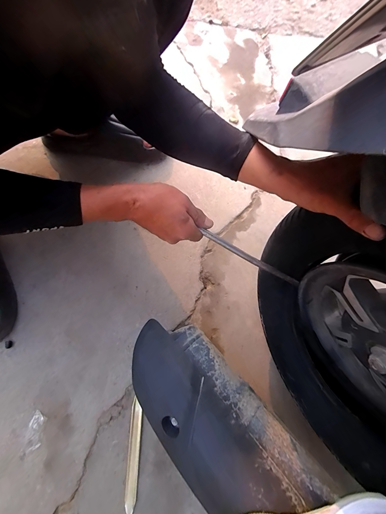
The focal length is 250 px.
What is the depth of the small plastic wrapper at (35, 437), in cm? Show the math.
Endpoints: (36, 409), (24, 458)
True size ≈ 8.7 cm
Size in the image = √((36 − 24)² + (458 − 409)²) = 50 px
Distance = focal length × true size / size in the image = 250 × 8.7 / 50 = 43.5 cm
